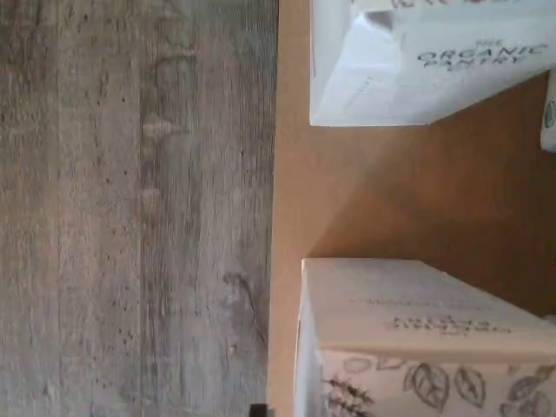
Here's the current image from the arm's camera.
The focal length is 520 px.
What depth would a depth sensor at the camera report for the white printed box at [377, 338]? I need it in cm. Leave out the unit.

11.8

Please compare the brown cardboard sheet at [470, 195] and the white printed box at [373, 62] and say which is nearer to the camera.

white printed box

